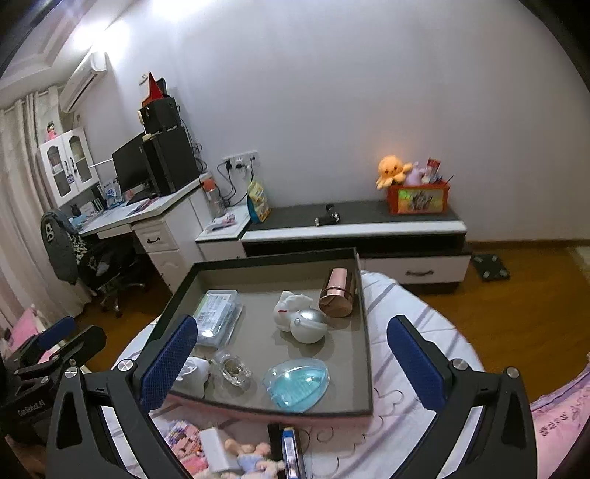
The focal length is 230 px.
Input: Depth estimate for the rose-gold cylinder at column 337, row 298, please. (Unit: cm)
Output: It's 27.5 cm away.
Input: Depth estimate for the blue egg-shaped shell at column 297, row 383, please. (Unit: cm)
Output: It's 22.0 cm away.
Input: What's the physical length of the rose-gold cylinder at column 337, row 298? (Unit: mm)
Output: Maybe 70 mm.
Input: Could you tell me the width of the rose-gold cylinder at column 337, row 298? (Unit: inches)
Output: 1.6 in
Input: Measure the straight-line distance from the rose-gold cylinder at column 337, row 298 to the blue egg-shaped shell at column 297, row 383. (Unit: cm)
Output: Around 11.4 cm, point to point.
